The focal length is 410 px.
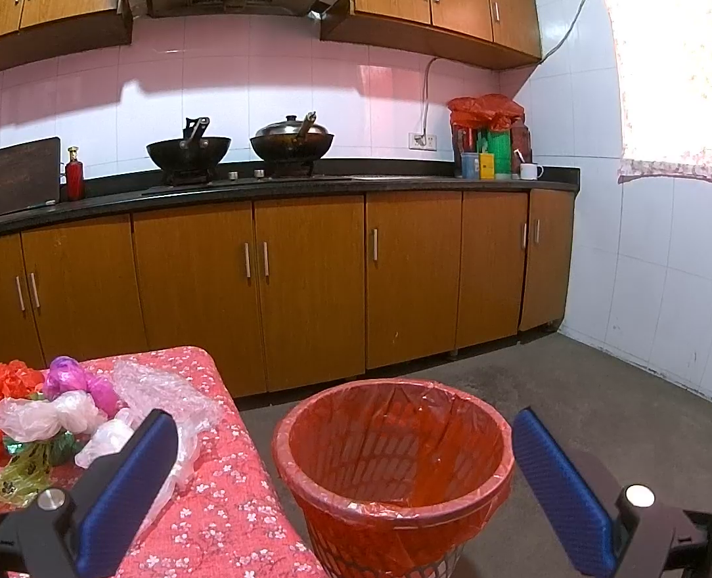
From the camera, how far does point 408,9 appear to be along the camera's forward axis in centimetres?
141.7

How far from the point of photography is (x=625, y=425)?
44.13 inches

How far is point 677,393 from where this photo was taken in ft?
4.09

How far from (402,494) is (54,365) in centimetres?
53.2

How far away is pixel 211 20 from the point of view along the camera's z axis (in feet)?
4.71

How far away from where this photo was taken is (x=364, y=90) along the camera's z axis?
5.922 feet

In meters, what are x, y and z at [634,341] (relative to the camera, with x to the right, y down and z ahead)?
(1.290, 0.233, 1.528)

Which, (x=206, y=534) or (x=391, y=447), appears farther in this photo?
(x=391, y=447)

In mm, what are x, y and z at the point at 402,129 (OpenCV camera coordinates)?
(237, -810, 1931)

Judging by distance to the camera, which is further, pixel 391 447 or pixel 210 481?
pixel 391 447

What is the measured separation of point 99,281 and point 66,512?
3.962 feet

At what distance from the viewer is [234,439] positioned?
1.409 ft

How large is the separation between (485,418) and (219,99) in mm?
1644

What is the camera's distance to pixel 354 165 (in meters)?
1.87

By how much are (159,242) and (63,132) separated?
2.876 ft

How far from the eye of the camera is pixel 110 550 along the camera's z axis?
6.4 cm

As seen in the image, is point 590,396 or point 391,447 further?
point 590,396

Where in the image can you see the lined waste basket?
(395, 504)
